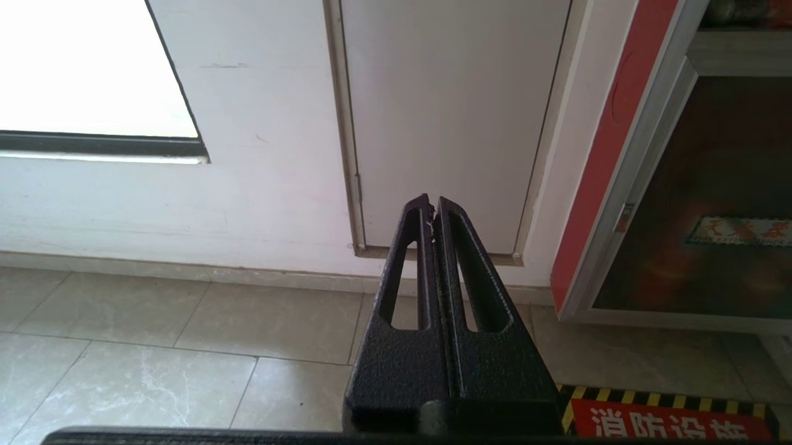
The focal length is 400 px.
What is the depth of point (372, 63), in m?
0.986
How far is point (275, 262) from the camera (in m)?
1.465
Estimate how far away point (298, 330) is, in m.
1.384
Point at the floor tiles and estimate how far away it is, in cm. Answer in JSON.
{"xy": [185, 364], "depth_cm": 129.9}
